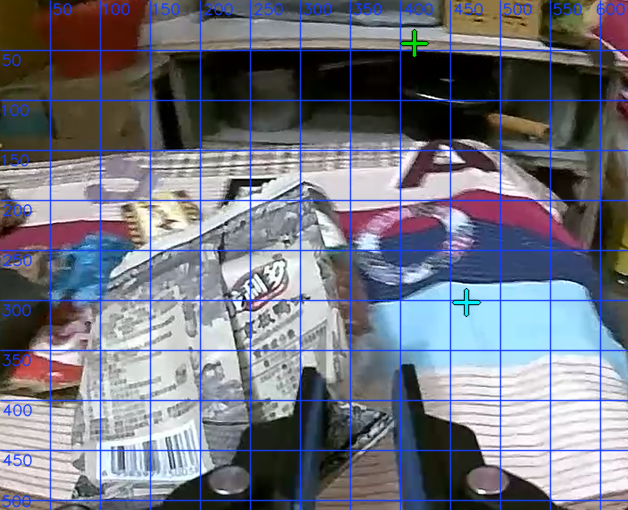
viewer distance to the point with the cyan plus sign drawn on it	301 millimeters
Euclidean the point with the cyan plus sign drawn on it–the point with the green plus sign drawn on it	539 millimeters
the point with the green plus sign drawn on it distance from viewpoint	718 millimeters
